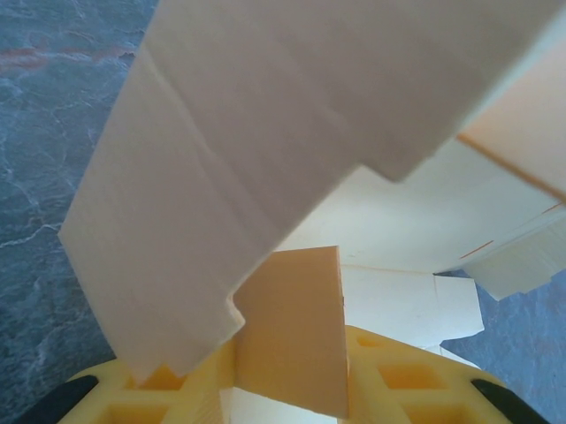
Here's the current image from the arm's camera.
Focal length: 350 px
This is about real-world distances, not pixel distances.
Query: how far pixel 30,389 from pixel 43,116
A rough figure will do. Tell me briefly.
Result: Just about 7 cm.
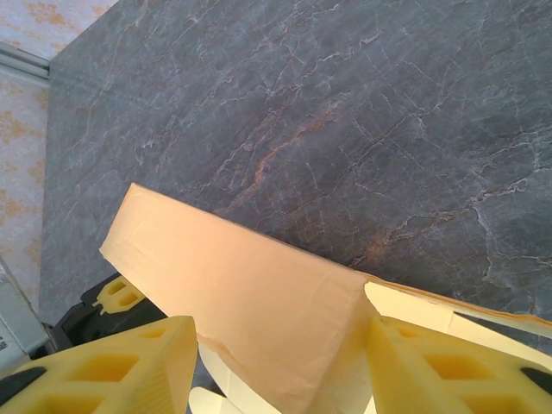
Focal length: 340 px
Query: how far pixel 303,230 from pixel 467,23
A rough figure will do. Tell me briefly.
Result: Just about 16 cm.
